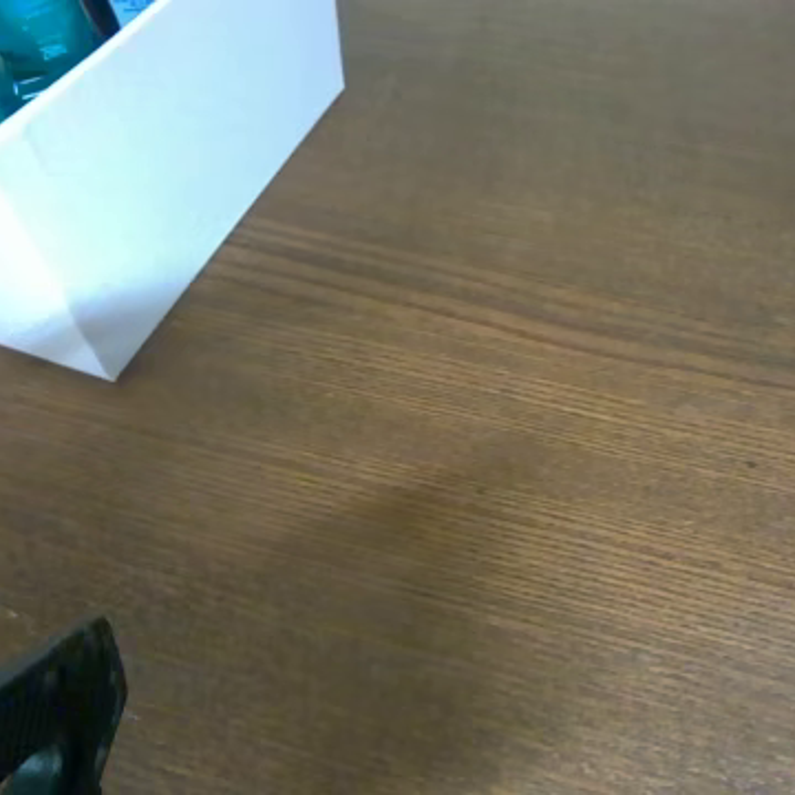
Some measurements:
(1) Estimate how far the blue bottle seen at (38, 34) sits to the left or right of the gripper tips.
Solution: Left: 0.161m.
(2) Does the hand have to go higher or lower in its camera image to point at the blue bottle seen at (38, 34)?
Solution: Up.
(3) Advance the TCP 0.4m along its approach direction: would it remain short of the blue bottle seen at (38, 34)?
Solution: No.
